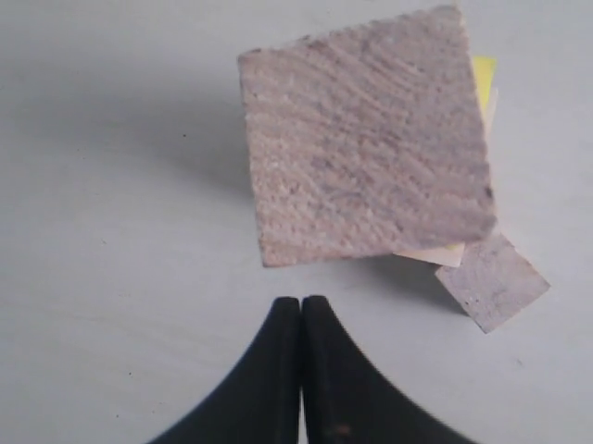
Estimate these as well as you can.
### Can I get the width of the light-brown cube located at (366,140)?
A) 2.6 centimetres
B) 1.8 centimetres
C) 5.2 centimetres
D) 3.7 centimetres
C)

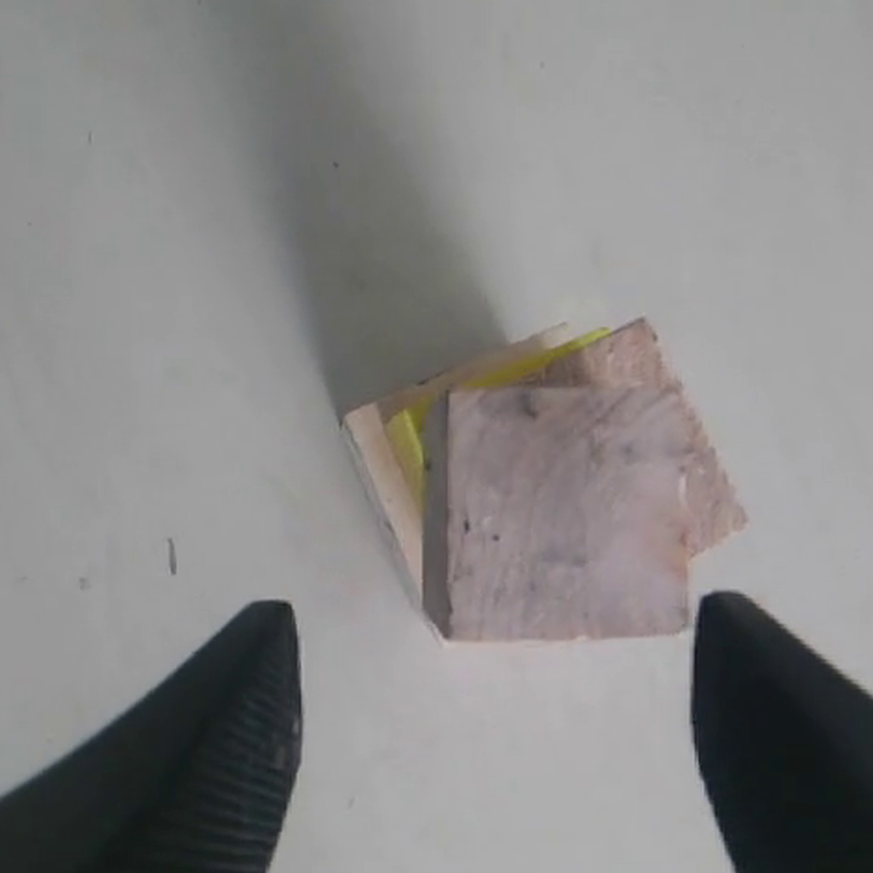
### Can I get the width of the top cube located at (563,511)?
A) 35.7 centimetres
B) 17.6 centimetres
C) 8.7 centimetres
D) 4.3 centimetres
D)

